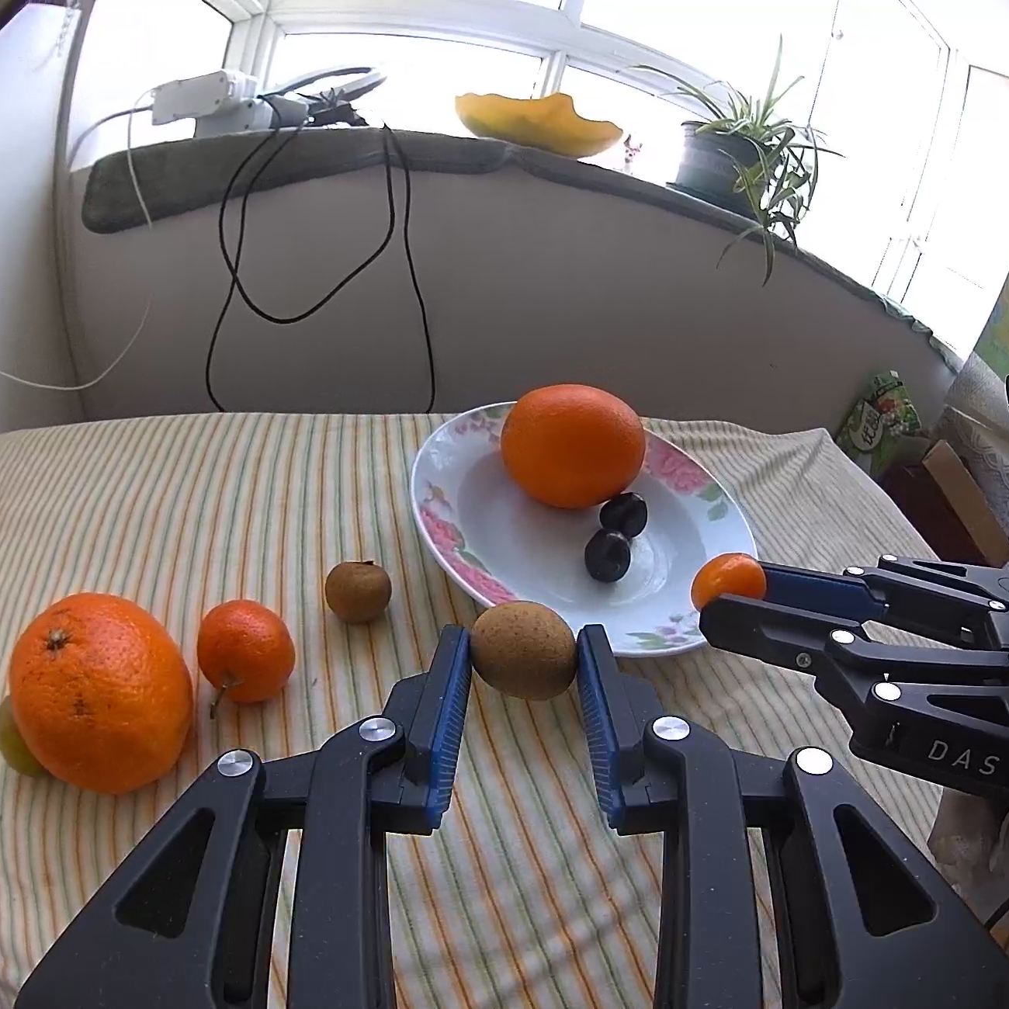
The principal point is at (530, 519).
Assuming the axes x right, y down, z forward, what is the location of the potted plant in cm relative to the camera?
Answer:
(24.0, -38.5, 36.6)
